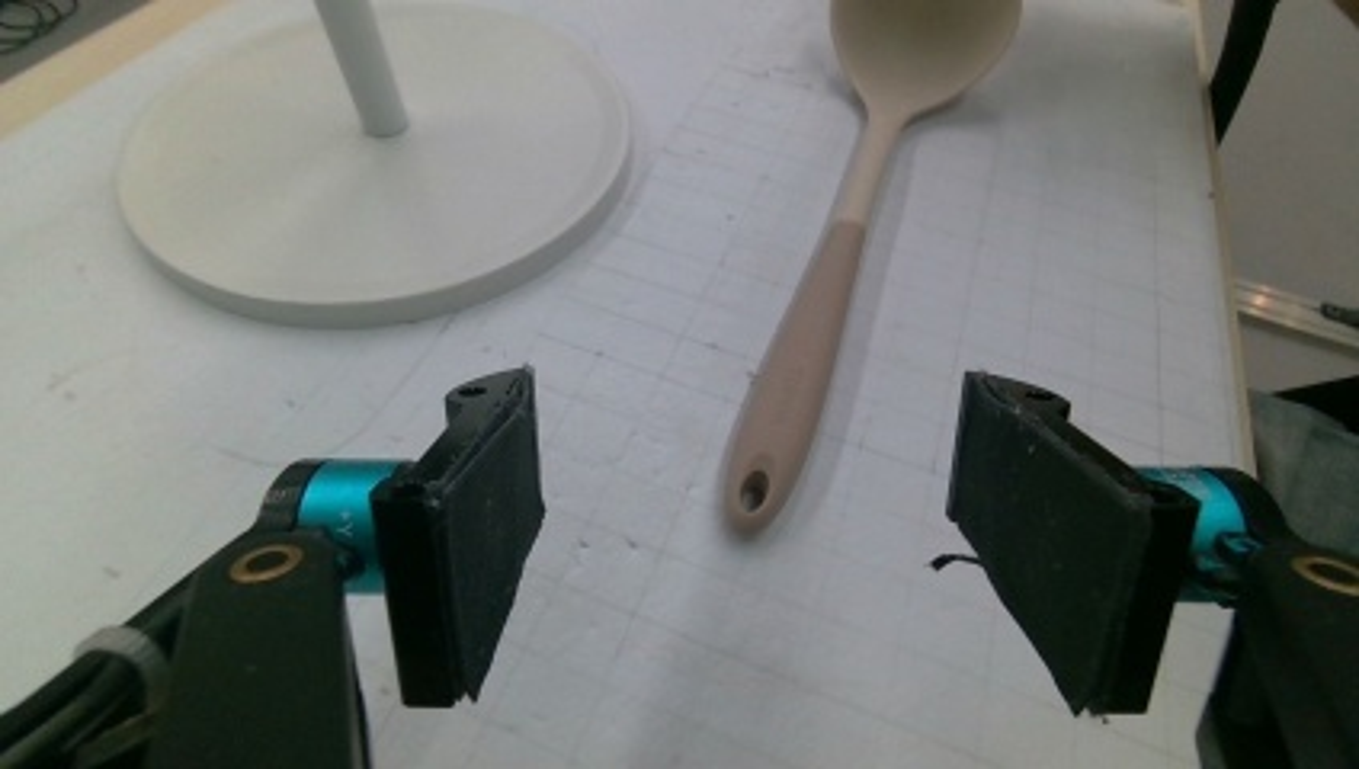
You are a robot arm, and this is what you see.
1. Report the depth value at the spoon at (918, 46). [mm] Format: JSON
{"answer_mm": 336}
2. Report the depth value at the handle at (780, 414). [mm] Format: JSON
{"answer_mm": 217}
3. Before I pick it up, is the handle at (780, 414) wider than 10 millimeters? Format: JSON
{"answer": true}
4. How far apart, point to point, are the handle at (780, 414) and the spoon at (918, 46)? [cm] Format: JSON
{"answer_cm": 23}
